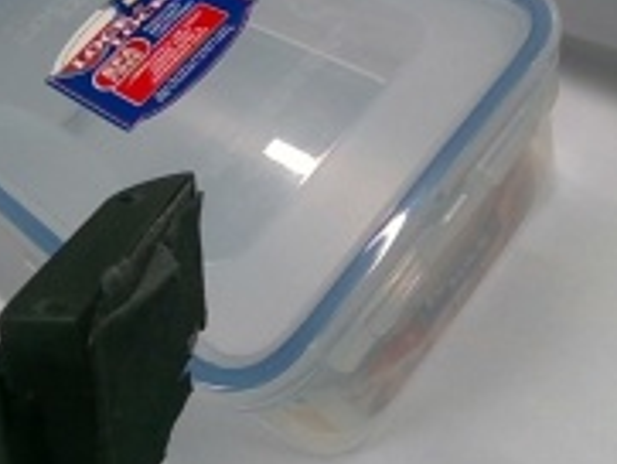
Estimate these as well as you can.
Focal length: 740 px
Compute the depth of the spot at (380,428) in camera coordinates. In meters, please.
0.205 m
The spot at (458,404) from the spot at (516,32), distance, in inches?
3.9 in
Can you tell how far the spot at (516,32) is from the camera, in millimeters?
178 mm
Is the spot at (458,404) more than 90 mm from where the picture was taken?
yes
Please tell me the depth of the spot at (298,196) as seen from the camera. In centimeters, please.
17.2 cm
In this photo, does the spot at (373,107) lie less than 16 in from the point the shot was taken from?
yes
